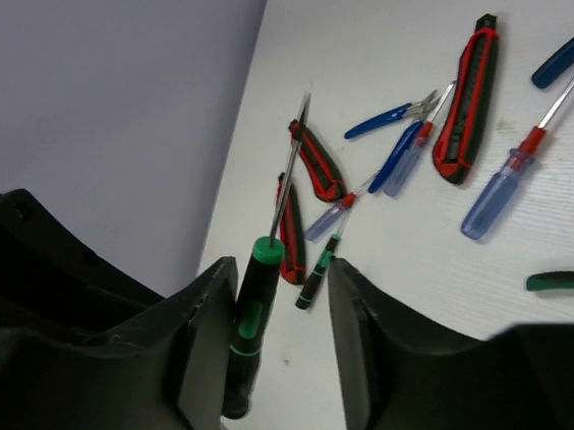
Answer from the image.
the surface at (279, 403) z distance from camera (cm):
49.3
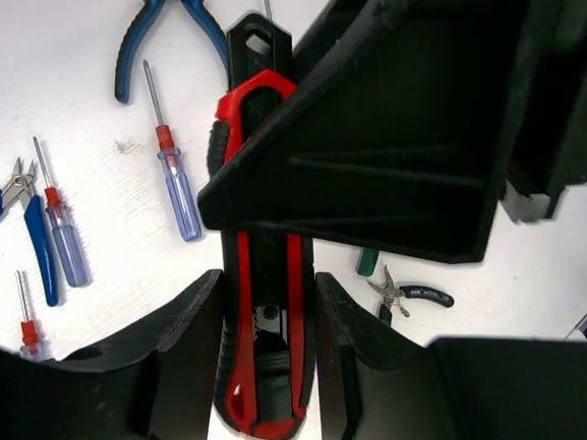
the surface at (559, 322) z distance from camera (cm):
44.4
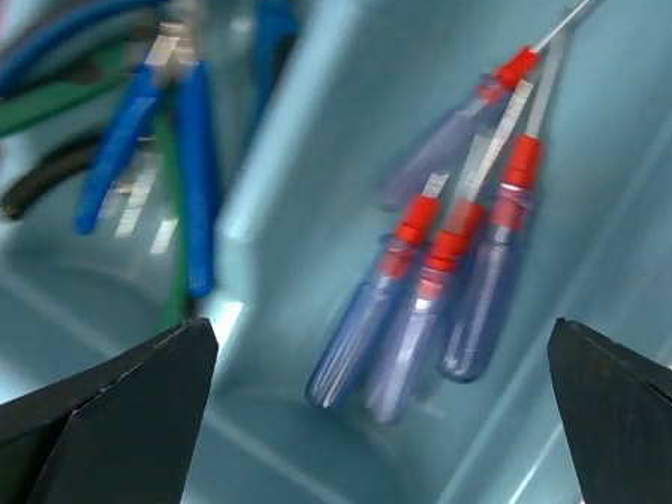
the surface at (626, 135) z distance from camera (cm):
22.0
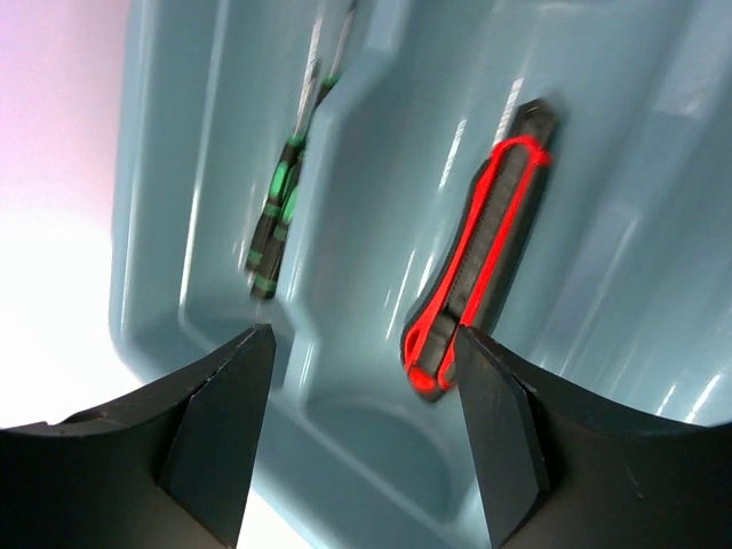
the surface at (201, 313) z distance from camera (cm):
32.0
